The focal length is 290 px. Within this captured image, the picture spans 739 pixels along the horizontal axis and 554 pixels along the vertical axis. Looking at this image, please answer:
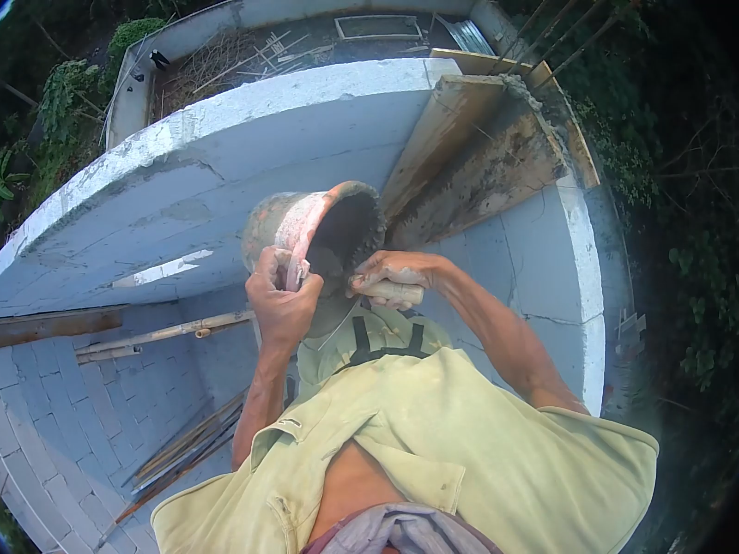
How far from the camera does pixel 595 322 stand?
0.389m

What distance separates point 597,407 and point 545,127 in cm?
53.1

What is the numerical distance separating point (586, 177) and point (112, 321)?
2.985m

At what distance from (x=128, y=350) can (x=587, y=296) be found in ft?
7.504

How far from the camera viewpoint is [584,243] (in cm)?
38.5

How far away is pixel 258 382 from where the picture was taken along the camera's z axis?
336mm

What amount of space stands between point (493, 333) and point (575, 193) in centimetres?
29.3

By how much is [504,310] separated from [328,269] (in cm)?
30.2

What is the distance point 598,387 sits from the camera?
38.9 centimetres

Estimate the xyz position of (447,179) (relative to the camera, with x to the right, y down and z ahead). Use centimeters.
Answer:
(21.1, -26.0, 71.3)

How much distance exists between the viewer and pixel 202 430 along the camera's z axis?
2232mm

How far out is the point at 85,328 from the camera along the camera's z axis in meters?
1.327

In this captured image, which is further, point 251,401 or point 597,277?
point 597,277

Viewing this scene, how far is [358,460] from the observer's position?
206 mm

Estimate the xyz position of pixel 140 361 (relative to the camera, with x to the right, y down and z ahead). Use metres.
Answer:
(-2.118, 0.805, 1.937)

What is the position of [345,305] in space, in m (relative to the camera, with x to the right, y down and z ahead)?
(-0.043, 0.050, 0.510)

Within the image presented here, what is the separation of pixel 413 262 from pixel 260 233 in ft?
0.738

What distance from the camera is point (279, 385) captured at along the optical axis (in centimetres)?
35.6

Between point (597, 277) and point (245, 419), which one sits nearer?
point (245, 419)

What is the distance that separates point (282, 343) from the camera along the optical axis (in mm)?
329
